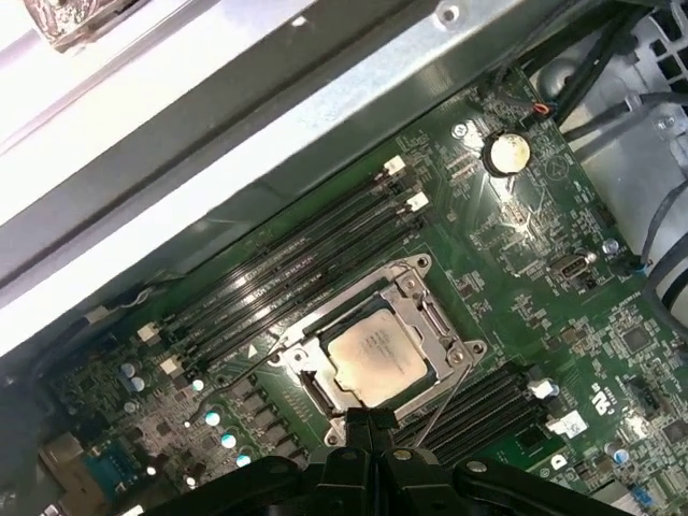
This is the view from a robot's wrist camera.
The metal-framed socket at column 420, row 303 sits 22.6 cm from the camera.
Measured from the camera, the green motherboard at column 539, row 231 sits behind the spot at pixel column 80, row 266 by 15.0 cm.
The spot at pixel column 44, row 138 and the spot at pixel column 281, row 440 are 22.2 cm apart.
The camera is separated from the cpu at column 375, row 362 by 22.5 cm.
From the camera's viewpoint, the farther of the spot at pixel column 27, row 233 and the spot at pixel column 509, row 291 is the spot at pixel column 509, row 291.
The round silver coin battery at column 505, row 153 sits 21.7 cm from the camera.
